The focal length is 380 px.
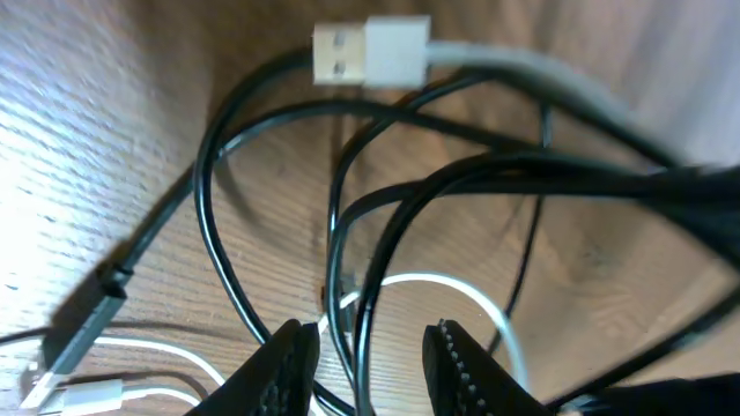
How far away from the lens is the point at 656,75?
0.23 m

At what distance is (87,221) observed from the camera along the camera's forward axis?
109mm

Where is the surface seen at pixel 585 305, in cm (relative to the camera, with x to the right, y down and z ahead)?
(24.1, 11.1, 42.3)

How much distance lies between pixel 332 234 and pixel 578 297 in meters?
0.34

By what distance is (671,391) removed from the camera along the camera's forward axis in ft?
0.44

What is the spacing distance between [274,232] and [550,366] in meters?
0.48

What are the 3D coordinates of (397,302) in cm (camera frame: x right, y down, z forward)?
(1.4, 5.4, 21.7)

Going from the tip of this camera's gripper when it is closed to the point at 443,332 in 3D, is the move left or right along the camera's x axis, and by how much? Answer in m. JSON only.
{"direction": "right", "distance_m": 0.017}

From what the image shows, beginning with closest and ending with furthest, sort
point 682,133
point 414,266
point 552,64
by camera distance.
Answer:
point 552,64
point 414,266
point 682,133

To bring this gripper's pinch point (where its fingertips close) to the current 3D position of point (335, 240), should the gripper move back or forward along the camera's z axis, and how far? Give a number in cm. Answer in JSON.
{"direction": "forward", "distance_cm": 5.8}

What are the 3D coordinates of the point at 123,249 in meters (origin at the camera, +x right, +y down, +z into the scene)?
(-0.079, 0.013, 0.118)

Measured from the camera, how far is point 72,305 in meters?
0.12

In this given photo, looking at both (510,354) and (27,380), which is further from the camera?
(510,354)

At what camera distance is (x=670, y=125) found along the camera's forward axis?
0.29m

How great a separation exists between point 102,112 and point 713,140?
47.5 cm

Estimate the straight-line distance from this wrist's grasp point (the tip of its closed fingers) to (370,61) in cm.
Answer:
6.8

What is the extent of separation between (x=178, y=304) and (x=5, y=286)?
49 mm

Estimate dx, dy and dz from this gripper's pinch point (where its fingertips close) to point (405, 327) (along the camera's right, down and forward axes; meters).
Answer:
(0.021, 0.042, 0.142)

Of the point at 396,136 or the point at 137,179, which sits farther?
the point at 396,136

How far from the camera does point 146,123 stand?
0.10 metres

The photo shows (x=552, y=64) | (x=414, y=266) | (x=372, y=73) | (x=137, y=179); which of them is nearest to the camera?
(x=372, y=73)

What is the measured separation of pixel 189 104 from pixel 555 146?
193 millimetres

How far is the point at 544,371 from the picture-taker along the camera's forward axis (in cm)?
47.9

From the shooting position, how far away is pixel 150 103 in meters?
0.10

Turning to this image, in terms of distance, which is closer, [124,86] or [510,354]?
[124,86]

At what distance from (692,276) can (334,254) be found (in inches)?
31.54

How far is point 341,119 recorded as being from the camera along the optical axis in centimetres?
13.6
